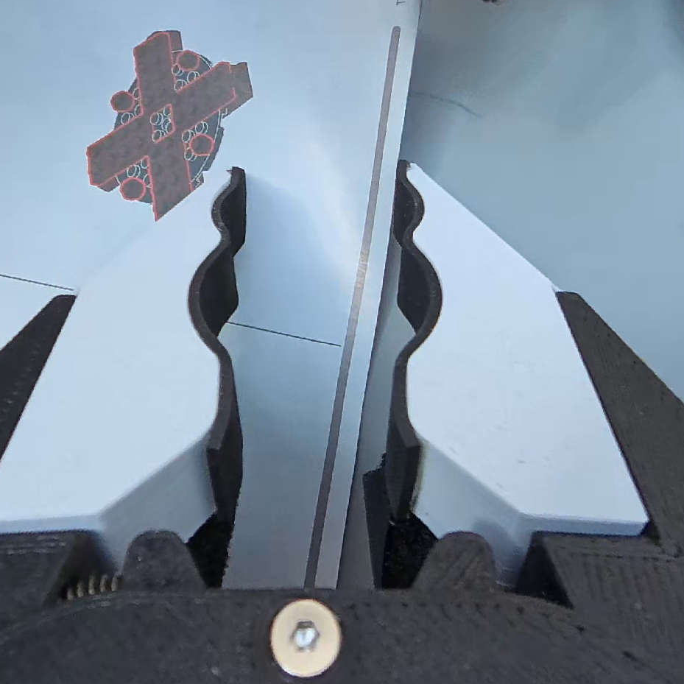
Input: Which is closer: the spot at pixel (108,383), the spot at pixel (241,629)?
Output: That would be the spot at pixel (241,629).
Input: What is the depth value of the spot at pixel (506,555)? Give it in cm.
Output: Close to 7.1 centimetres.
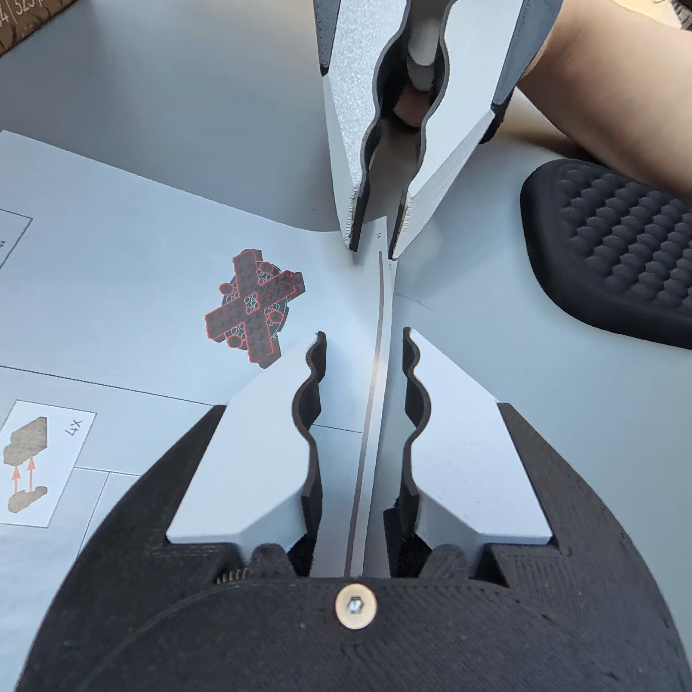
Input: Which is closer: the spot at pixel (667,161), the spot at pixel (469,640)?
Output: That would be the spot at pixel (469,640).
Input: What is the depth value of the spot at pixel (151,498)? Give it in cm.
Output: Close to 7.1 centimetres.
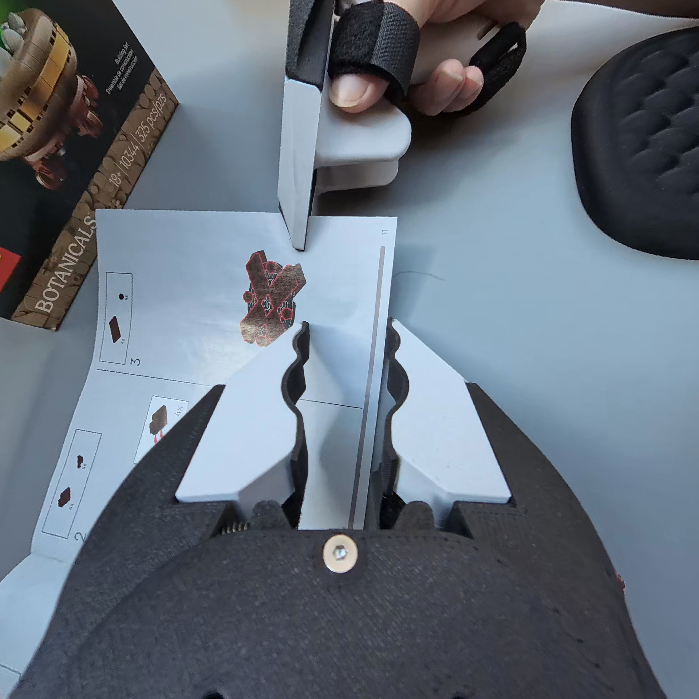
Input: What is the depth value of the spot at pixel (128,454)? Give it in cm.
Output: Close to 16.4 centimetres.
